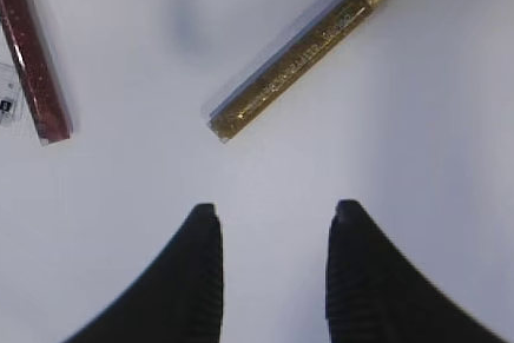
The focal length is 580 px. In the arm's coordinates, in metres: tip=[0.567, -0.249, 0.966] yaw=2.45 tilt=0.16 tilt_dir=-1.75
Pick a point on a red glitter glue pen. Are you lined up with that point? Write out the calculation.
Red glitter glue pen: at (14, 6)
Spot straight below the gripper: (293, 56)
Error right in the image ≈ -0.136 m
Error up in the image ≈ 0.023 m
Image right, in the arm's axes = (cos(yaw), sin(yaw)) = (cos(2.45), sin(2.45)) = (-0.770, 0.638)
Image up, in the arm's axes = (-sin(yaw), cos(yaw)) = (-0.638, -0.770)
Move = error right * image right + error up * image up = -0.136 * (-0.770, 0.638) + 0.023 * (-0.638, -0.770) = (0.090, -0.104) m
New position = tip + move = (0.567, -0.249) + (0.090, -0.104) = (0.657, -0.353) m
Distance to move = sqrt(0.090^2 + (-0.104)^2) = 0.138 m
Lined up (within 0.02 m)? 0.138 >= 0.02, so no
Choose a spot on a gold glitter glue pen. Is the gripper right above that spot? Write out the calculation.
Gold glitter glue pen: at (316, 41)
Spot straight below the gripper: (293, 56)
Error right in the image ≈ 0.011 m
Error up in the image ≈ 0.008 m
Image right, in the arm's axes = (cos(yaw), sin(yaw)) = (cos(2.45), sin(2.45)) = (-0.770, 0.638)
Image up, in the arm's axes = (-sin(yaw), cos(yaw)) = (-0.638, -0.770)
Move = error right * image right + error up * image up = 0.011 * (-0.770, 0.638) + 0.008 * (-0.638, -0.770) = (-0.014, 0.001) m
New position = tip + move = (0.567, -0.249) + (-0.014, 0.001) = (0.553, -0.248) m
Distance to move = sqrt((-0.014)^2 + 0.001^2) = 0.014 m
Lined up (within 0.02 m)? 0.014 < 0.02, so yes
